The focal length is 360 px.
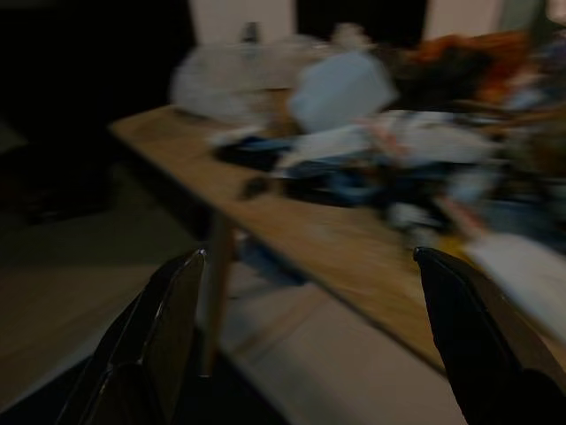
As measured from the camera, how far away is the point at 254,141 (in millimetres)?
435

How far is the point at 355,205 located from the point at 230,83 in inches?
11.85

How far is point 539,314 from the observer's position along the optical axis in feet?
0.69

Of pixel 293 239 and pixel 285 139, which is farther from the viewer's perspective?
pixel 285 139

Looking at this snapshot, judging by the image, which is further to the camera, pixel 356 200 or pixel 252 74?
pixel 252 74

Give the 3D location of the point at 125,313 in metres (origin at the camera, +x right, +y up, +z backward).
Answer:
(-0.034, -0.023, -0.078)

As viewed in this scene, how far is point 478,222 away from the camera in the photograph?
0.27 metres

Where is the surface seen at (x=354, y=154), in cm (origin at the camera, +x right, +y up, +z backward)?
(6.6, 4.9, -33.2)

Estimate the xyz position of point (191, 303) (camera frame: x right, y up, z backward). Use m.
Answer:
(-0.025, -0.026, -0.099)

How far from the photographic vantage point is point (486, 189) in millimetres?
282

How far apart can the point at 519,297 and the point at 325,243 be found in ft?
0.43

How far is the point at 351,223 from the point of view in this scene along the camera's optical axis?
0.986ft

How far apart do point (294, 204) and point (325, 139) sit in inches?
3.26

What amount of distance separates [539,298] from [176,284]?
0.22 meters

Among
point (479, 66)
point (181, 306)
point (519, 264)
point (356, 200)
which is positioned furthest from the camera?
point (479, 66)

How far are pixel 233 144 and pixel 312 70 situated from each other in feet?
0.41

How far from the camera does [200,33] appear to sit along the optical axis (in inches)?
35.54

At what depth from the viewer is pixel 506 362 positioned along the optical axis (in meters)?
0.07

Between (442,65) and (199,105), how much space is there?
1.097 feet

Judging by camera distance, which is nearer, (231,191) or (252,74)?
(231,191)

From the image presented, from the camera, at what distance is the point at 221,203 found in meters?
0.35

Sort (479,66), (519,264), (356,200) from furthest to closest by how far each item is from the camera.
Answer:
(479,66) > (356,200) > (519,264)

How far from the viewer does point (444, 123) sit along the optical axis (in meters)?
0.31
